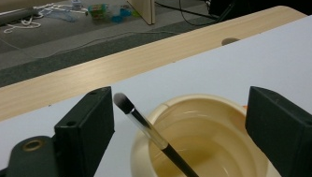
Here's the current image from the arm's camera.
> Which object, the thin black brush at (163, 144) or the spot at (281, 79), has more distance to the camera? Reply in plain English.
Looking at the thin black brush at (163, 144) and the spot at (281, 79), the one further back is the spot at (281, 79).
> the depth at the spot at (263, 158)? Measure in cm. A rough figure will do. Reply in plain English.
The camera sees the spot at (263, 158) at a depth of 14 centimeters.
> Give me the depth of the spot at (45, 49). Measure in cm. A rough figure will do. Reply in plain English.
The spot at (45, 49) appears at a camera distance of 151 centimeters.
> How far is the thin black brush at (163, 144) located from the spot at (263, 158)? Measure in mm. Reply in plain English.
Going straight from the thin black brush at (163, 144) to the spot at (263, 158) covers 71 millimeters.
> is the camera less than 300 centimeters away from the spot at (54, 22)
yes
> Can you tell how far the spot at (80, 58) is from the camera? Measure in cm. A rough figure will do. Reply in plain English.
The camera sees the spot at (80, 58) at a depth of 142 centimeters.
